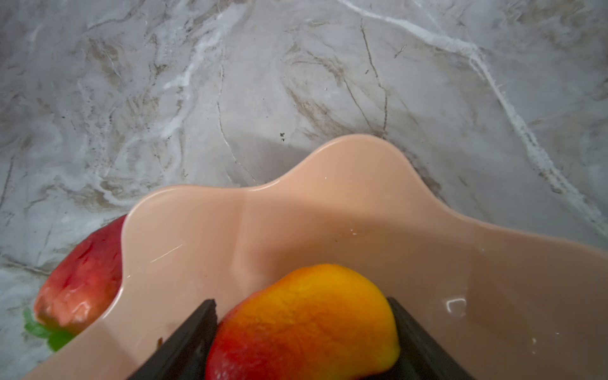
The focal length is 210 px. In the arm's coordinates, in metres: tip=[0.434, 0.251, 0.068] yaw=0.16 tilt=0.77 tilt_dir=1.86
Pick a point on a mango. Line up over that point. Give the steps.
Mango: at (315, 327)
Where the gripper would land: (301, 310)
Gap right in the picture ≈ 0.008 m
Gap up in the picture ≈ 0.000 m
Picture right, in the arm's axes = (cos(yaw), sin(yaw)) = (cos(0.16), sin(0.16)) = (0.987, 0.159)
Picture up, in the arm's axes = (-sin(yaw), cos(yaw)) = (-0.159, 0.987)
Move = gap right × picture right + gap up × picture up = 0.008 × (0.987, 0.159) + 0.000 × (-0.159, 0.987) = (0.008, 0.001) m
Goal = tip + move = (0.434, 0.251) + (0.008, 0.001) = (0.442, 0.252) m
Length of the move = √(0.008² + 0.001²) = 0.008 m
Lined up already (within 0.02 m)? 0.008 < 0.02, so yes
